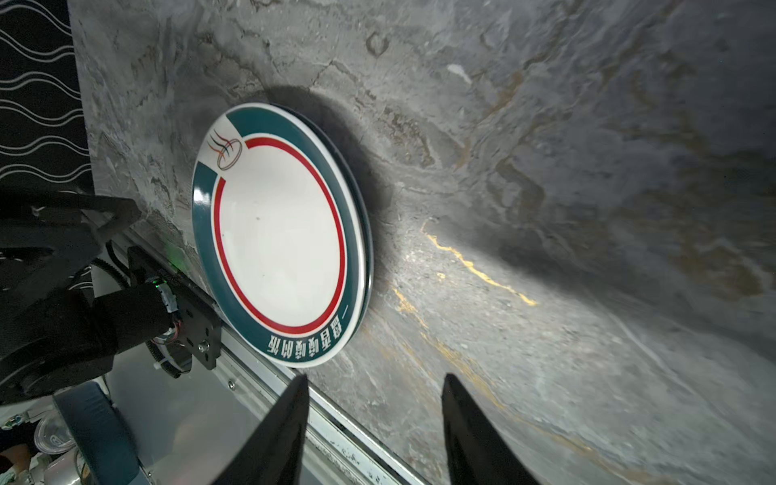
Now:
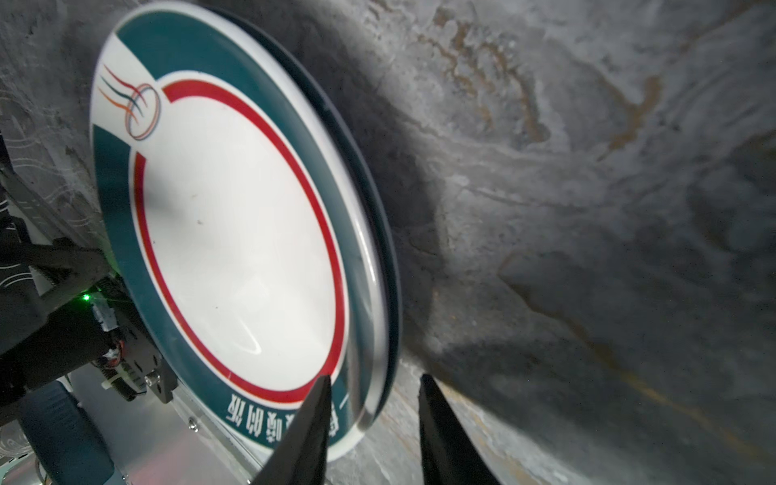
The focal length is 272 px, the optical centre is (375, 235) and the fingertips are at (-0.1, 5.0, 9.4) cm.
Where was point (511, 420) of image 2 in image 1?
[437, 316]
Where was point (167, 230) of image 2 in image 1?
[234, 224]
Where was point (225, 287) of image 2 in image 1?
[270, 259]
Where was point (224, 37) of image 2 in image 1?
[283, 117]
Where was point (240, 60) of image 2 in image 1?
[292, 128]
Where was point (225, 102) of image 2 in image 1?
[281, 148]
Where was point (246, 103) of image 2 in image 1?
[293, 148]
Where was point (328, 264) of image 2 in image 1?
[336, 232]
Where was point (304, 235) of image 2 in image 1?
[322, 219]
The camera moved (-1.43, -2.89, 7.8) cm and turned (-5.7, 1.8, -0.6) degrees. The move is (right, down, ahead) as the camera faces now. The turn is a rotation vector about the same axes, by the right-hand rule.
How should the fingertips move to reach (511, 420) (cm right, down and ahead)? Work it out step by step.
Match in image 1: (437, 316)
Lens distortion: small
Corrected for the turn = (437, 316) rotated by (5.7, -1.8, 0.6) degrees = (426, 287)
Parallax in y = 287 - 420 = -133 px
Pixels from centre = 287 - 235 = 52 px
Depth = (focal length * move down - pixels from centre * move ahead) / parallax = (272 * (-2.89) - 52 * 7.8) / (-133) = (-786.08 - 405.6) / (-133) = -1191.68 / (-133) = 9.0 cm
Right of the camera ~ 4.5 cm
Down from the camera ~ 5.7 cm
Offset = (right, down, depth) - fingertips = (4.5, 5.7, 9.0) - (-0.1, 5.0, 9.4) = (4.6, 0.7, -0.4) cm
Between the fingers? maybe
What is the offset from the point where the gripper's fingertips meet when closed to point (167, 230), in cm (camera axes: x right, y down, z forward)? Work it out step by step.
Match in image 1: (234, 224)
Lens distortion: small
Corrected for the turn = (234, 224) rotated by (5.7, -1.8, 0.6) degrees = (222, 195)
Parallax in x = 222 - 167 = 55 px
Pixels from centre = 222 - 375 = -153 px
Depth = (focal length * move right - pixels from centre * move ahead) / parallax = (272 * (-1.43) - (-153) * 7.8) / 55 = (-388.96 - (-1193.4)) / 55 = 804.44 / 55 = 14.6 cm
Right of the camera = (x - centre x) * depth / focal length = (167 - 375) * 14.6 / 272 = -11.2 cm
Down from the camera = (y - centre y) * depth / focal length = (230 - 235) * 14.6 / 272 = -0.3 cm
Offset = (right, down, depth) - fingertips = (-11.2, -0.3, 14.6) - (-0.1, 5.0, 9.4) = (-11.1, -5.3, 5.2) cm
Between the fingers? no
